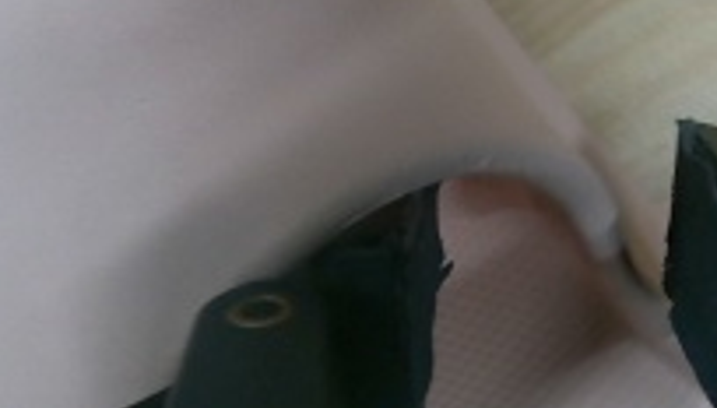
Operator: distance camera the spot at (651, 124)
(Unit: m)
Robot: 0.135
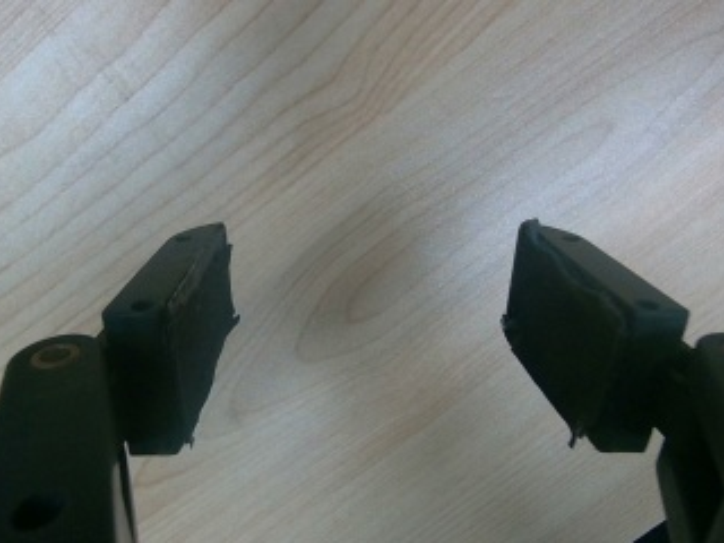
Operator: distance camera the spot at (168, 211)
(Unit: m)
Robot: 0.157
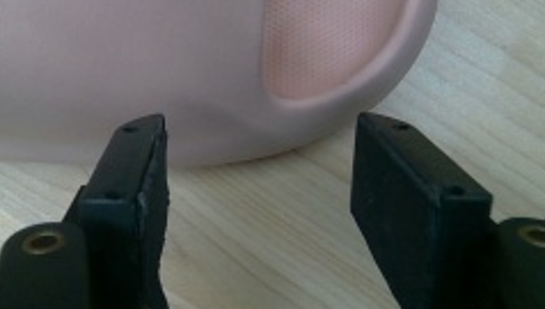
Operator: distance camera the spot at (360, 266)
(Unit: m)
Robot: 0.190
